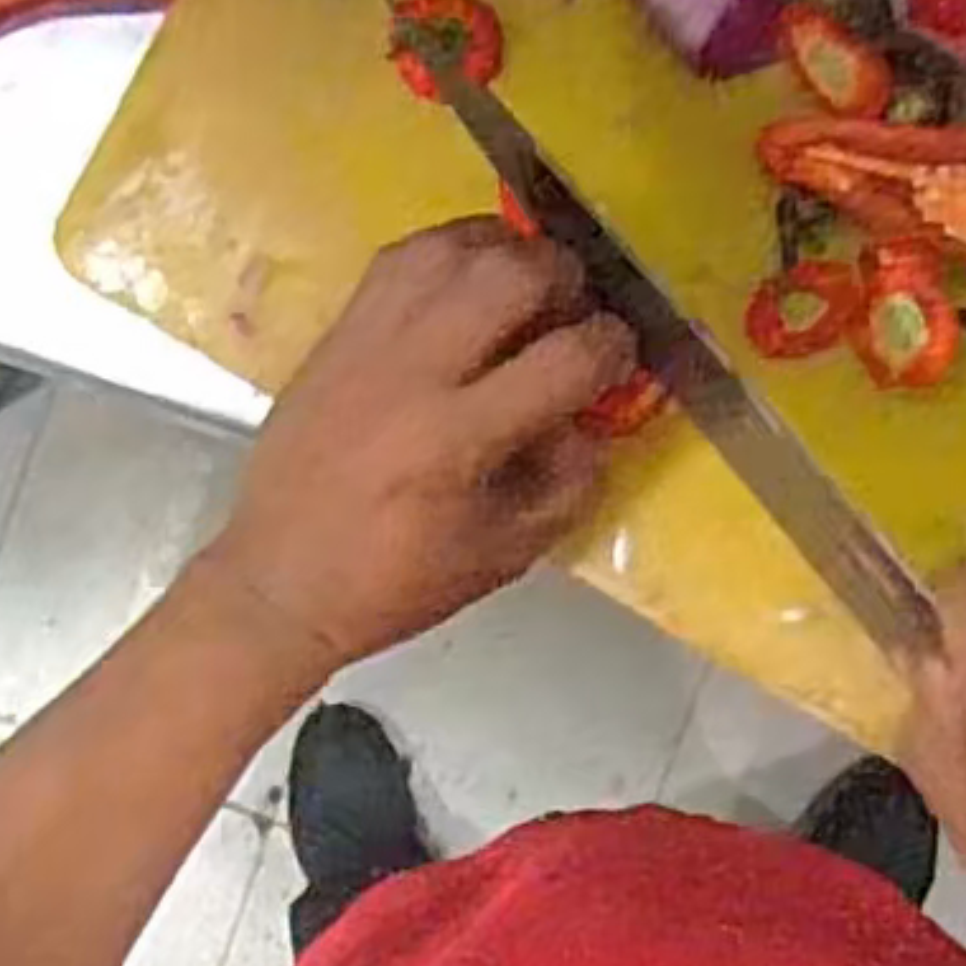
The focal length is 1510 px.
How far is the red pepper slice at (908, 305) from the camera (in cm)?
42.0
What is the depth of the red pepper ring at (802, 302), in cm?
42.9
